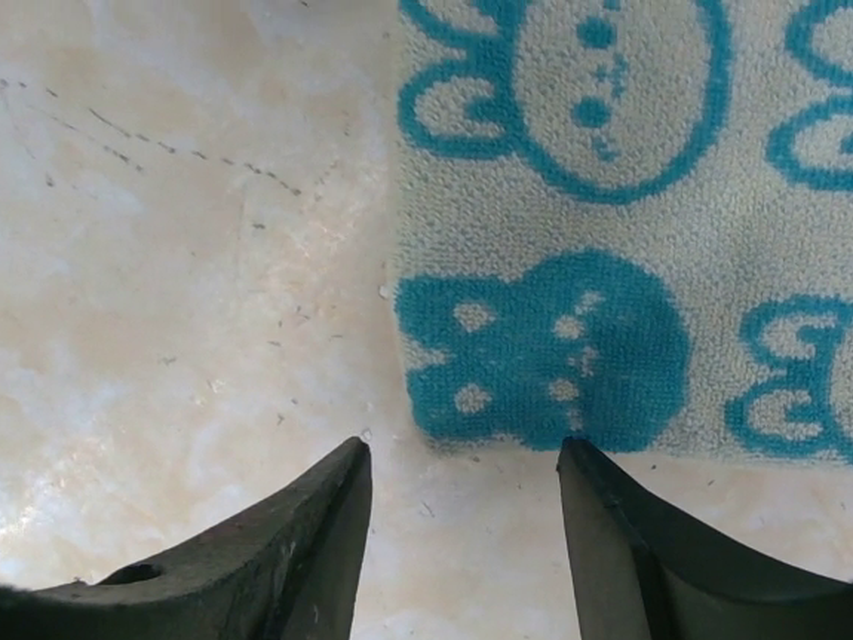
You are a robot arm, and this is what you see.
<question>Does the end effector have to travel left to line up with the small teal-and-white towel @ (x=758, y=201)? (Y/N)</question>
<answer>N</answer>
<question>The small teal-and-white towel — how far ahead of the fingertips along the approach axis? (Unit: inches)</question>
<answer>1.4</answer>
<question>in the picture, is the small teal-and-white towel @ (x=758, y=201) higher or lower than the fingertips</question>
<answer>higher</answer>
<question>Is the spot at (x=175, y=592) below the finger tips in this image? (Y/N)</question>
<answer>Y</answer>
